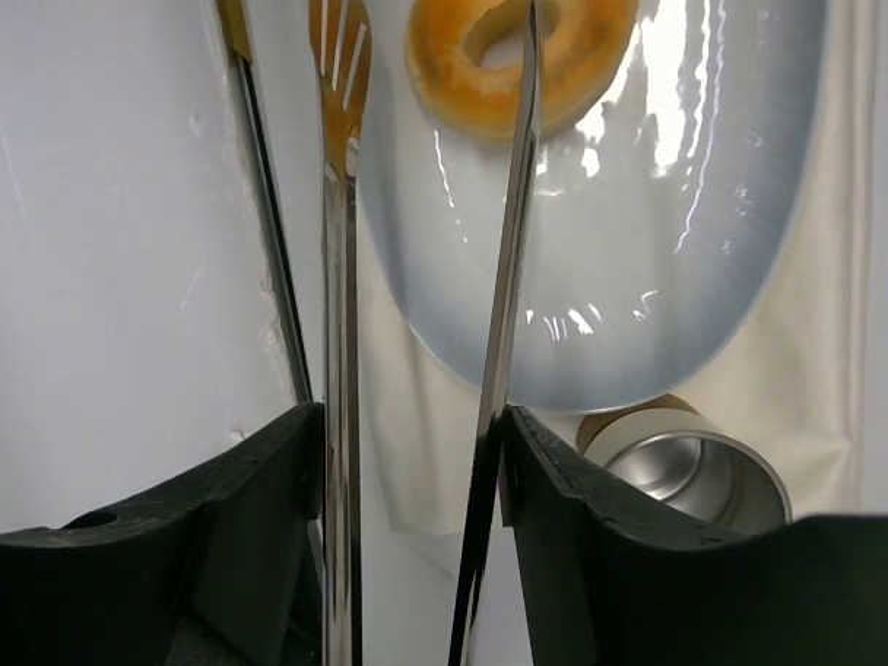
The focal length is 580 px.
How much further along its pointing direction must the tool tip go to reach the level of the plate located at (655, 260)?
4.7 inches
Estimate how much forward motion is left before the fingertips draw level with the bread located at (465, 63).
6.2 inches
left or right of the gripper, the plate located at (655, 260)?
right
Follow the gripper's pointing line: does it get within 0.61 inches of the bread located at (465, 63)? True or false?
false
